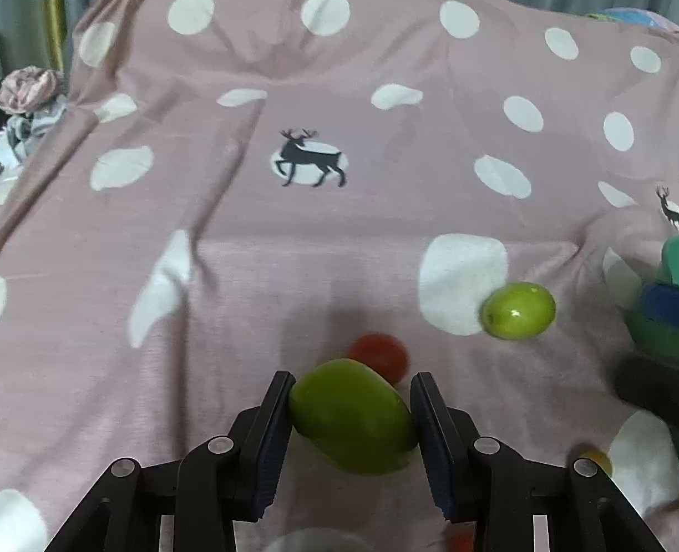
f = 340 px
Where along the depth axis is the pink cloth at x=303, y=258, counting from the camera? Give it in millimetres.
190 mm
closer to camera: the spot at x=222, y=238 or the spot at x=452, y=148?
The spot at x=222, y=238
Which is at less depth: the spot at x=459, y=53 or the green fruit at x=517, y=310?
The green fruit at x=517, y=310
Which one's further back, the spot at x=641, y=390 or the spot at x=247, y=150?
The spot at x=247, y=150
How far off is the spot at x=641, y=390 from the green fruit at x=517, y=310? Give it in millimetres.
102 mm
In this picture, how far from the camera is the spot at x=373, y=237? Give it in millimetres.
201 mm
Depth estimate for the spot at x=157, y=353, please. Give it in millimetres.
137 mm
